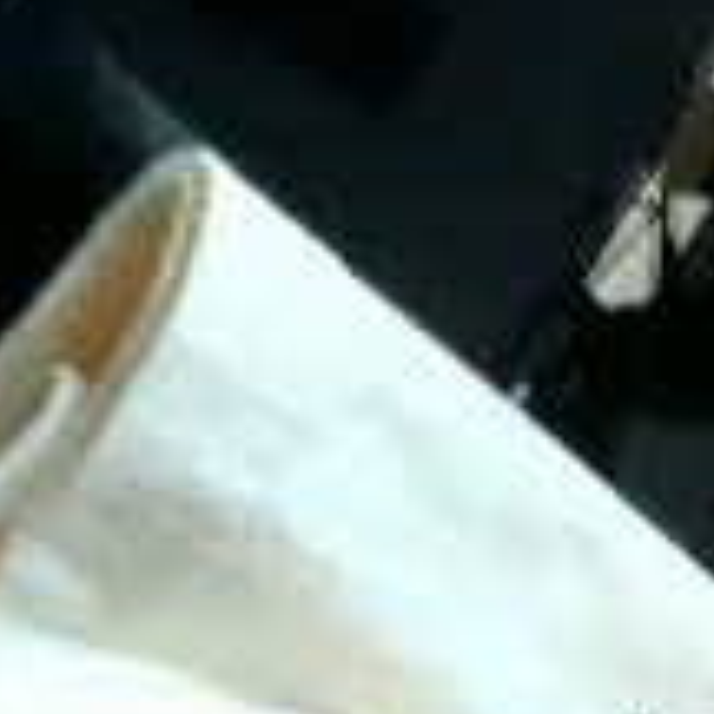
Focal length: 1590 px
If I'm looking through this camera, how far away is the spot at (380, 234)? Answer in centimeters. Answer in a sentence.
From the lens, the spot at (380, 234) is about 17.9 centimeters away.
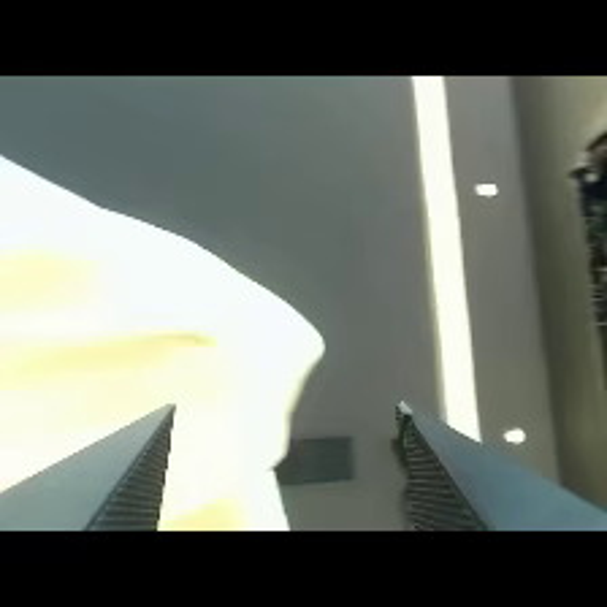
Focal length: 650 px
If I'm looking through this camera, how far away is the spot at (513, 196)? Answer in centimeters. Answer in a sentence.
From the lens, the spot at (513, 196) is about 52.8 centimeters away.
